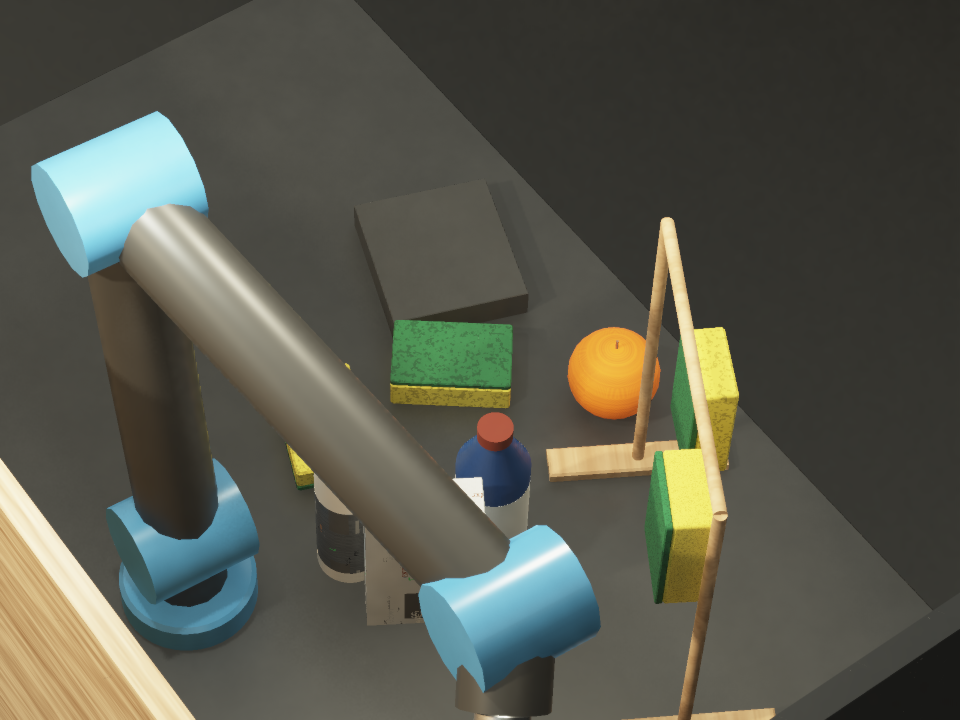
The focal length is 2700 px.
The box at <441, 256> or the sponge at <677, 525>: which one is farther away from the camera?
box
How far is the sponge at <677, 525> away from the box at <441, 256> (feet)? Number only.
1.9
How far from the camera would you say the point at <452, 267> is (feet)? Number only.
8.2
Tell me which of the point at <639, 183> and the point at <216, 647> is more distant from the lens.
point at <639, 183>
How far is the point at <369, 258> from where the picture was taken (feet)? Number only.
8.3
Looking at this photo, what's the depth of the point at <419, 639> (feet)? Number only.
7.5
